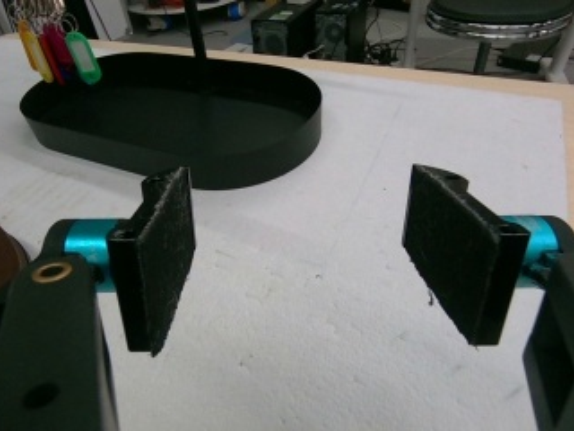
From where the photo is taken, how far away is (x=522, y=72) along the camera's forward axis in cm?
177.6

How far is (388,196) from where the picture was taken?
26.5 cm

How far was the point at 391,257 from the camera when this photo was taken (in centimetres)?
22.6

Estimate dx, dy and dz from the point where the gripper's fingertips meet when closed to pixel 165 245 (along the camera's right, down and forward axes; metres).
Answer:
(-0.031, 0.000, -0.026)

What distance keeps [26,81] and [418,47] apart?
6.641ft

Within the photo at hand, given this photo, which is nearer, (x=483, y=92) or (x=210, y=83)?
(x=483, y=92)

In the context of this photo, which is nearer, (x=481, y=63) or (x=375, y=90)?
(x=375, y=90)

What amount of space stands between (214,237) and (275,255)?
0.043 metres

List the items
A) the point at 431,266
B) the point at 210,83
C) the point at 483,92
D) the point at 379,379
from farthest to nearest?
the point at 210,83 > the point at 483,92 > the point at 379,379 > the point at 431,266

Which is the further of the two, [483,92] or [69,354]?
[483,92]

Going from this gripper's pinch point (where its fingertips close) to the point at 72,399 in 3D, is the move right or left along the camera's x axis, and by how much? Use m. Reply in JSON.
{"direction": "left", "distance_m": 0.029}

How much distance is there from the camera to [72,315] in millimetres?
59

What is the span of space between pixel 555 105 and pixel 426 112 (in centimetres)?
10.7

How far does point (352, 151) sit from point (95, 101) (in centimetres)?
28.3

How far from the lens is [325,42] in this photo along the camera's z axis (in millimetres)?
1680

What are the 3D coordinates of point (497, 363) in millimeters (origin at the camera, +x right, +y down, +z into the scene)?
(94, 66, 177)

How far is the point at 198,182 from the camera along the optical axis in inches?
11.00

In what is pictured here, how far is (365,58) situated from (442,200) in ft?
6.586

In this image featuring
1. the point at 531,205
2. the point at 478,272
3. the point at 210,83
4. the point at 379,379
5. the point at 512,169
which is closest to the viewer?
the point at 478,272

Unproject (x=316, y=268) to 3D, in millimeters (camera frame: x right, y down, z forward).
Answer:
(17, 30, 223)

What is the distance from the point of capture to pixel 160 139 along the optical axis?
34.0cm

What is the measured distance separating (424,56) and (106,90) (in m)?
1.905

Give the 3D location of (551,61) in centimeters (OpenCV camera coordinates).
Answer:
(104.8, -60.9, 158.7)

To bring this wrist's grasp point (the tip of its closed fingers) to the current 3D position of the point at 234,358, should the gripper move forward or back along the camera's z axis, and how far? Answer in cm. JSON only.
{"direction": "forward", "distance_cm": 7.3}

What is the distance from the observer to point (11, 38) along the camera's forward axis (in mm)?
619

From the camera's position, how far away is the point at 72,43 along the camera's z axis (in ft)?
1.131

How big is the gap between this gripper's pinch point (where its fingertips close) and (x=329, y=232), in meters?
0.133
